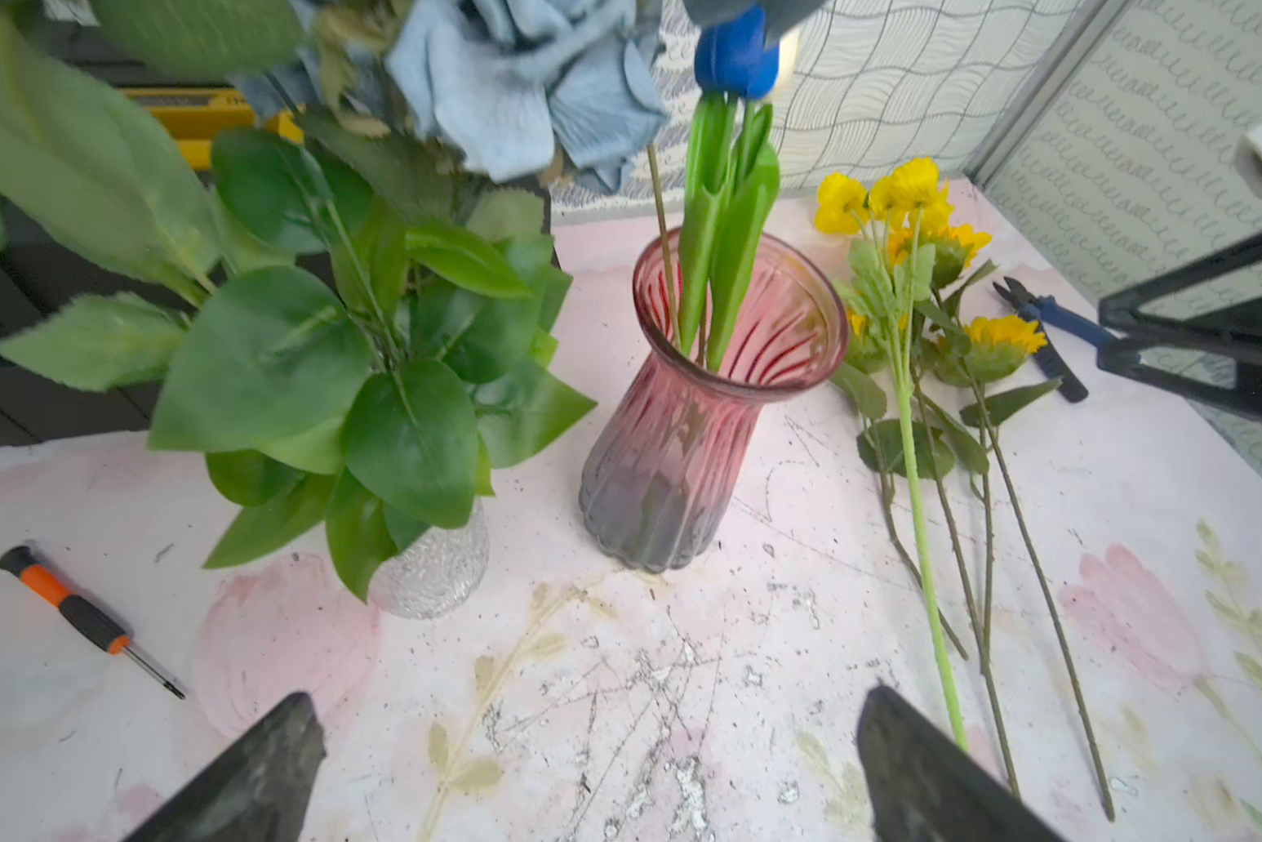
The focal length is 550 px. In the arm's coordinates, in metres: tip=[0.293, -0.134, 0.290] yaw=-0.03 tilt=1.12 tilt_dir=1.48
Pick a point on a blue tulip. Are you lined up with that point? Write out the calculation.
Blue tulip: pixel (733, 64)
Going straight down, the gripper lands at: (531, 814)
Error right in the image: about 0.052 m
Error up in the image: about 0.205 m
Image right, in the arm's axes = (cos(yaw), sin(yaw)) = (cos(-0.03), sin(-0.03)) = (1.000, -0.030)
Image up, in the arm's axes = (-sin(yaw), cos(yaw)) = (0.030, 1.000)
Move = error right * image right + error up * image up = 0.052 * (1.000, -0.030) + 0.205 * (0.030, 1.000) = (0.058, 0.203) m
New position = tip + move = (0.293, -0.134) + (0.058, 0.203) = (0.351, 0.069) m
Distance to move = sqrt(0.058^2 + 0.203^2) = 0.211 m
Lined up (within 0.02 m)? 0.211 >= 0.02, so no
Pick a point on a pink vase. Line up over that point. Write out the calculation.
Pink vase: pixel (662, 466)
Going straight down, the gripper lands at: (531, 814)
Error right in the image: about 0.060 m
Error up in the image: about 0.146 m
Image right, in the arm's axes = (cos(yaw), sin(yaw)) = (cos(-0.03), sin(-0.03)) = (1.000, -0.030)
Image up, in the arm's axes = (-sin(yaw), cos(yaw)) = (0.030, 1.000)
Move = error right * image right + error up * image up = 0.060 * (1.000, -0.030) + 0.146 * (0.030, 1.000) = (0.064, 0.144) m
New position = tip + move = (0.293, -0.134) + (0.064, 0.144) = (0.357, 0.010) m
Distance to move = sqrt(0.064^2 + 0.144^2) = 0.158 m
Lined up before moving (within 0.02 m)? 0.158 >= 0.02, so no
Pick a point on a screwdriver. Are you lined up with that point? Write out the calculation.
Screwdriver: pixel (96, 625)
Going straight down, the gripper lands at: (531, 814)
Error right in the image: about -0.263 m
Error up in the image: about 0.084 m
Image right, in the arm's axes = (cos(yaw), sin(yaw)) = (cos(-0.03), sin(-0.03)) = (1.000, -0.030)
Image up, in the arm's axes = (-sin(yaw), cos(yaw)) = (0.030, 1.000)
Move = error right * image right + error up * image up = -0.263 * (1.000, -0.030) + 0.084 * (0.030, 1.000) = (-0.260, 0.092) m
New position = tip + move = (0.293, -0.134) + (-0.260, 0.092) = (0.033, -0.042) m
Distance to move = sqrt((-0.260)^2 + 0.092^2) = 0.276 m
Lined up (within 0.02 m)? 0.276 >= 0.02, so no
